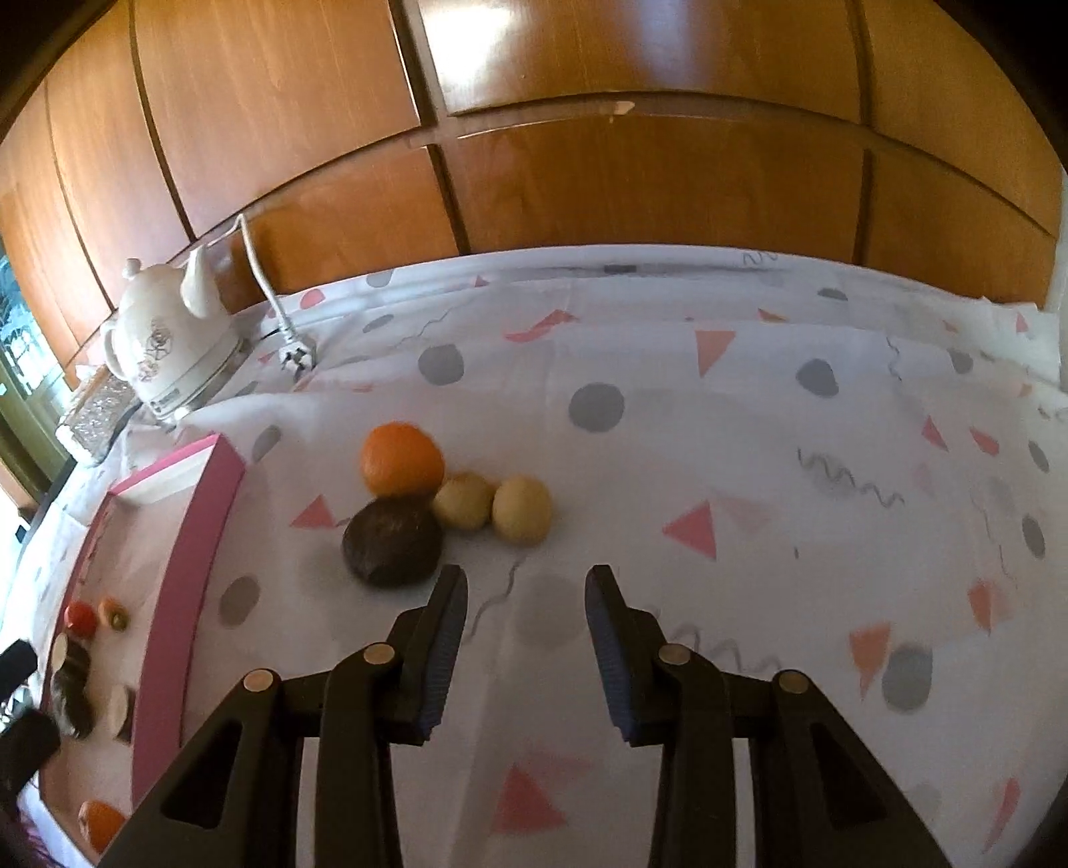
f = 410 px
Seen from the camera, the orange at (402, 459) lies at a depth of 17.1 centimeters.
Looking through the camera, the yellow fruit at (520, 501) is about 16.1 centimeters away.
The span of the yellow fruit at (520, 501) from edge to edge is 2.4 centimeters.
